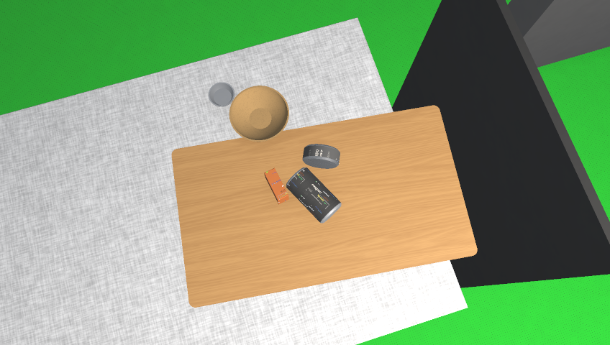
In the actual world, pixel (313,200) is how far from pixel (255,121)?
Roughly 258 mm.

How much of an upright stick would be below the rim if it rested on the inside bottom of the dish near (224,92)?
Roughly 15 mm.

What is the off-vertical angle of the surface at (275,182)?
Roughly 90 deg.

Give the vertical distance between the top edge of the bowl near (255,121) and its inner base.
Roughly 34 mm.

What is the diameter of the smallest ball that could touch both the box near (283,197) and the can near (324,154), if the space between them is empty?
Roughly 66 mm.

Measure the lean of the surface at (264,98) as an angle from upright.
Roughly 56 deg.

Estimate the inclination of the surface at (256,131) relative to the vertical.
Roughly 61 deg.

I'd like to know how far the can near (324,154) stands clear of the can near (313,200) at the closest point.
Roughly 12 mm.

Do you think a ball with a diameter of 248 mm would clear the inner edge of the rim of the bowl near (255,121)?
No.

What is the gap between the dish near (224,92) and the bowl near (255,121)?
Roughly 17 mm.

